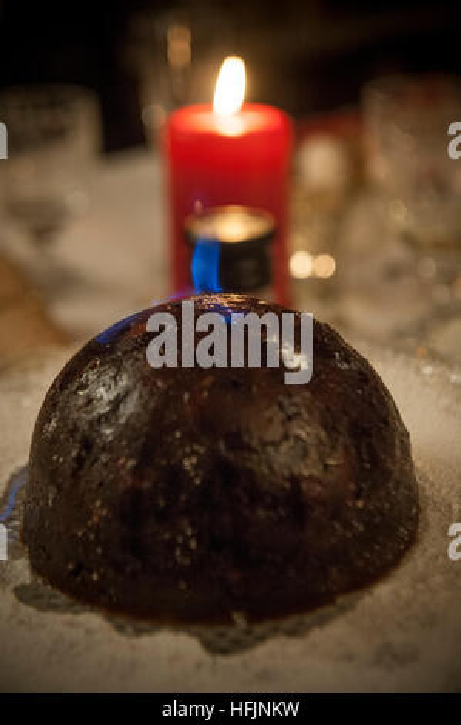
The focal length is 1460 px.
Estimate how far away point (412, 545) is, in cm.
54.1
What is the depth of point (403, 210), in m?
0.828
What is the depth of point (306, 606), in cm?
51.7
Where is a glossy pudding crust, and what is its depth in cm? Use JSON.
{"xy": [216, 480], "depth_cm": 51.4}
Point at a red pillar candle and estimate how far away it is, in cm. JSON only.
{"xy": [230, 165], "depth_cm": 80.2}
